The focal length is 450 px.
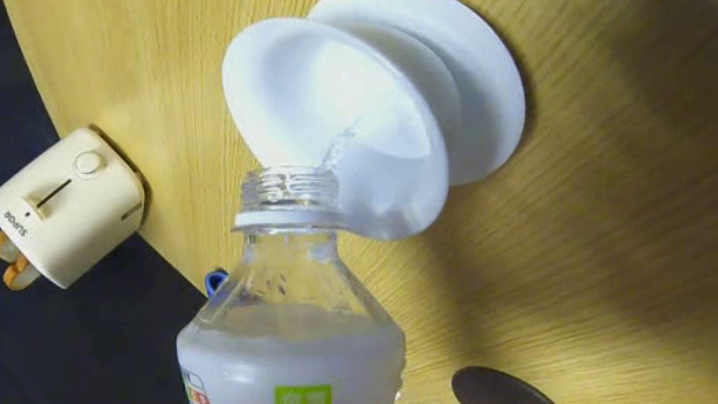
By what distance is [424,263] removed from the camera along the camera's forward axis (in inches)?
8.11

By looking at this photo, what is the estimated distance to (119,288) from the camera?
0.59m

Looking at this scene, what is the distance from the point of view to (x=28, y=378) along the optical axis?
43.8 cm

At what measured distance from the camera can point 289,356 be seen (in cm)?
8.1

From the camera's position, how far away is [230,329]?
0.09 m

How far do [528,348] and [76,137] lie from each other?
0.44m

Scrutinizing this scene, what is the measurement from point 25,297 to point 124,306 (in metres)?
0.16

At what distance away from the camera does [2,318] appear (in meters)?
0.47

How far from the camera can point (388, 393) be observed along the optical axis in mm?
93

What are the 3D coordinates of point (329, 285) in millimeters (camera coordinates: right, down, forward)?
(-7, 22, 100)

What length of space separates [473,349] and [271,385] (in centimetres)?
17.2

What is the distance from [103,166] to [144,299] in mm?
316

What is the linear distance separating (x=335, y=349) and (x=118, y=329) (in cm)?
60.5

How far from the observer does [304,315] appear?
0.09 m

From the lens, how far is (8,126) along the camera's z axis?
0.61 meters

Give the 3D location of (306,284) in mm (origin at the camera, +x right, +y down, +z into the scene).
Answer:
(-12, 21, 98)

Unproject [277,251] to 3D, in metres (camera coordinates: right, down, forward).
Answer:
(-0.019, 0.013, 0.101)
